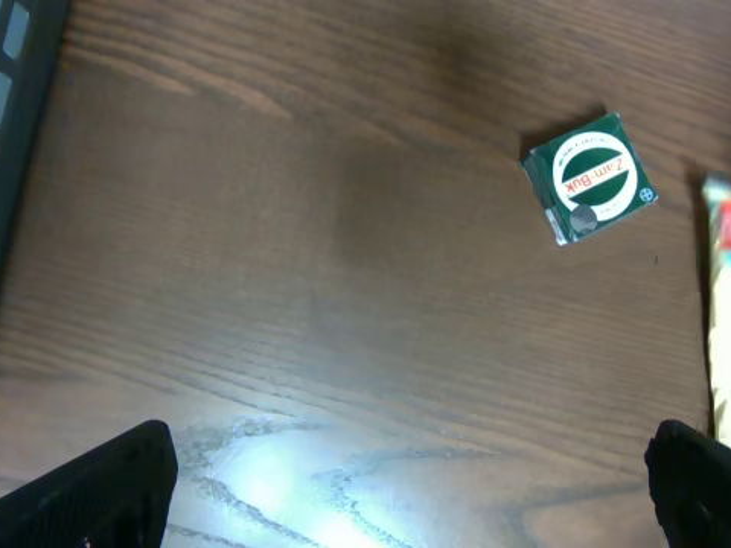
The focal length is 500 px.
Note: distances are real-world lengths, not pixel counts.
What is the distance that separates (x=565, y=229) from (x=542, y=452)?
0.470 ft

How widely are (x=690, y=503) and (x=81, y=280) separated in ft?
1.057

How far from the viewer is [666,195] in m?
0.320

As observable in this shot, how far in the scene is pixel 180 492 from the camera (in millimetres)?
301

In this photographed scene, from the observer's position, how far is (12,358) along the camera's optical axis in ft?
0.996

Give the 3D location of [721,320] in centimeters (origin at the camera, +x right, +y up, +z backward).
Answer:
(23.3, -3.1, -30.3)

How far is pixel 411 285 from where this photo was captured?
31.2 cm

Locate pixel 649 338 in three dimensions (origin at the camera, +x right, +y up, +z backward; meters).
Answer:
(0.190, -0.043, -0.313)

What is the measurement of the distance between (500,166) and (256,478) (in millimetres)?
248

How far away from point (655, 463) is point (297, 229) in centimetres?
25.2

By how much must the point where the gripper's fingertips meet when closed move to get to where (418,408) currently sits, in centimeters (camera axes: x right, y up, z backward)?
(2.6, -5.0, -21.2)

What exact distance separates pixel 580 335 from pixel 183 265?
0.255 meters

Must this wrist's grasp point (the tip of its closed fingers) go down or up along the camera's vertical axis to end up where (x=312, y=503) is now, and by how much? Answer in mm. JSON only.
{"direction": "down", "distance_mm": 105}

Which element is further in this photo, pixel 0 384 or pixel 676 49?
pixel 676 49

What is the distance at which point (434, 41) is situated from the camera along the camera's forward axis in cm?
32.3

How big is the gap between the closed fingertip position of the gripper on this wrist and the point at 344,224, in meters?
0.229

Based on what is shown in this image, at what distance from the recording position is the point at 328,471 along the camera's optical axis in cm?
30.4

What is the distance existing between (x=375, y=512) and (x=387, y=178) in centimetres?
20.8

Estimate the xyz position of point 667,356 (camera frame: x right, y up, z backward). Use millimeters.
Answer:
(202, -56, -313)

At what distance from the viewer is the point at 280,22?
321 millimetres

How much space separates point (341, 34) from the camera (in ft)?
1.055

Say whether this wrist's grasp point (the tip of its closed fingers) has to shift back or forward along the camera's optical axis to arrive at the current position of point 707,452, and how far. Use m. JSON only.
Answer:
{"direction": "back", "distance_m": 0.021}

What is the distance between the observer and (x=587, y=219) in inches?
11.51
